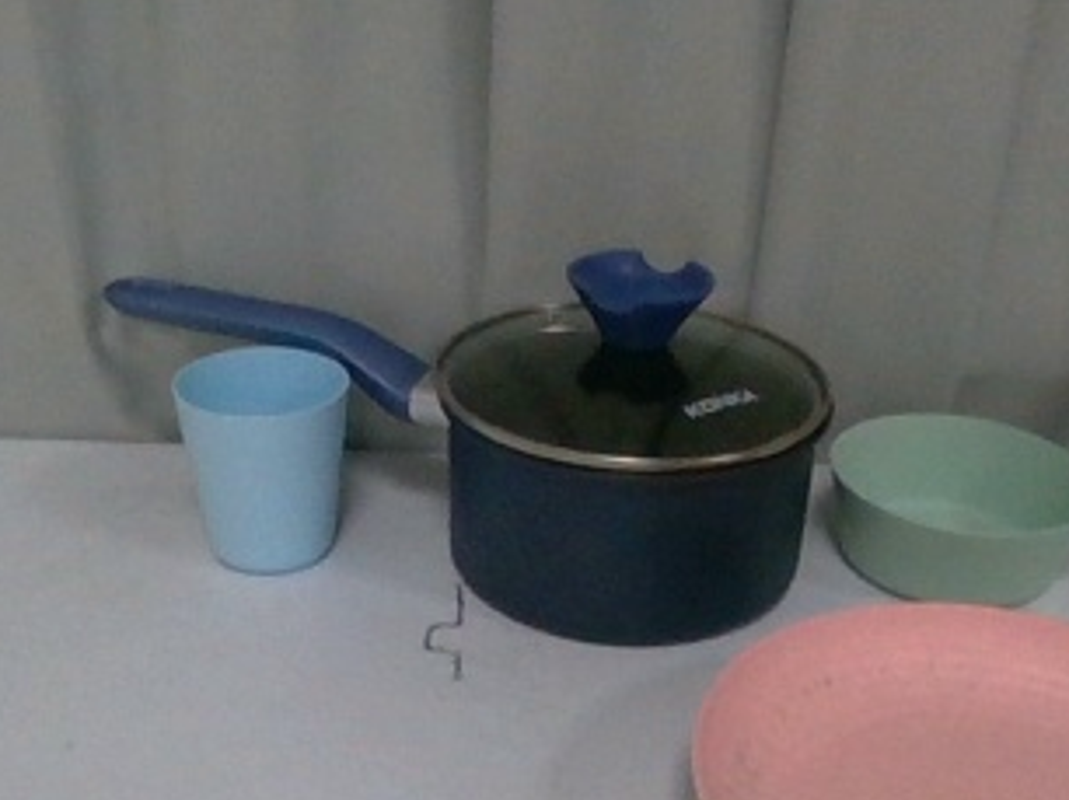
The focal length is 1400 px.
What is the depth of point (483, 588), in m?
0.604
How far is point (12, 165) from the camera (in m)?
0.624
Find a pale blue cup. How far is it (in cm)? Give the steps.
Position in the image: (256, 410)
Endpoints: (260, 347), (260, 571)
Size in the image = 571 - 347 = 224 px
True size ≈ 10.2 cm
Depth = focal length × true size / size in the image = 1400 × 10.2 / 224 = 63.7 cm
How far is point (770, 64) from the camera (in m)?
0.596
